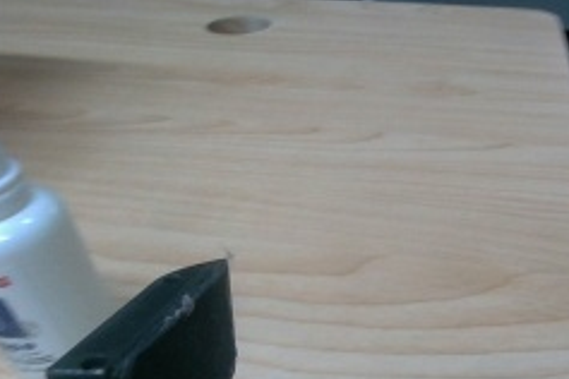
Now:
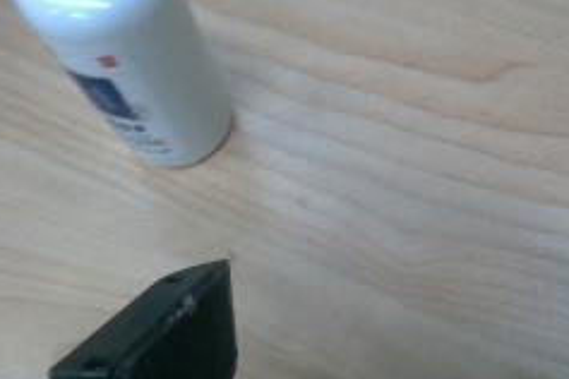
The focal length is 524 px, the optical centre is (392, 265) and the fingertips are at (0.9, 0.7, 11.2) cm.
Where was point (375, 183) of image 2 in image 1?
[260, 366]
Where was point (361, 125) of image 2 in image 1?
[244, 323]
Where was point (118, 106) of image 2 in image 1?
[9, 326]
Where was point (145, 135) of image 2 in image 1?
[34, 353]
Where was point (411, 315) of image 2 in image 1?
out of view
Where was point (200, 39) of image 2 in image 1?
[97, 276]
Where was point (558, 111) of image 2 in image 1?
[412, 284]
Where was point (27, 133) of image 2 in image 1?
out of view
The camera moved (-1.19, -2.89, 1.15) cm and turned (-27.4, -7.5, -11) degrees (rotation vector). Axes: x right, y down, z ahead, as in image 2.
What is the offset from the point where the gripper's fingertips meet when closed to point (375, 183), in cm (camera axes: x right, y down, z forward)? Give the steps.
Match in image 1: (260, 366)
Lens distortion: small
Without the rotation = (260, 366) rotated by (27.4, 7.5, 11) degrees = (336, 91)
Parallax in y = 91 - 183 = -92 px
Pixels from centre = 91 - 265 = -174 px
Depth = (focal length × move down - pixels from centre × move ahead) / parallax = (524 × (-2.89) - (-174) × 1.15) / (-92) = (-1514.36 - (-200.1)) / (-92) = -1314.26 / (-92) = 14.3 cm
Right of the camera = (x - centre x) × depth / focal length = (375 - 392) × 14.3 / 524 = -0.5 cm
Down from the camera = (y - centre y) × depth / focal length = (183 - 265) × 14.3 / 524 = -2.2 cm
Offset = (right, down, depth) - fingertips = (-0.5, -2.2, 14.3) - (0.9, 0.7, 11.2) = (-1.4, -2.9, 3.1) cm
Would the fingertips close on that exact spot? no
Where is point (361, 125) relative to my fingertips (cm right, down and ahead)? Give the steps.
Match in image 1: (244, 323)
Lens distortion: small
Without the rotation = (244, 323) rotated by (27.4, 7.5, 11) degrees = (325, 41)
Parallax in y = 41 - 125 = -84 px
Pixels from centre = 41 - 265 = -224 px
Depth = (focal length × move down - pixels from centre × move ahead) / parallax = (524 × (-2.89) - (-224) × 1.15) / (-84) = (-1514.36 - (-257.6)) / (-84) = -1256.76 / (-84) = 15.0 cm
Right of the camera = (x - centre x) × depth / focal length = (361 - 392) × 15.0 / 524 = -0.9 cm
Down from the camera = (y - centre y) × depth / focal length = (125 - 265) × 15.0 / 524 = -4.0 cm
Offset = (right, down, depth) - fingertips = (-0.9, -4.0, 15.0) - (0.9, 0.7, 11.2) = (-1.8, -4.7, 3.8) cm
Would the fingertips close on that exact spot? no
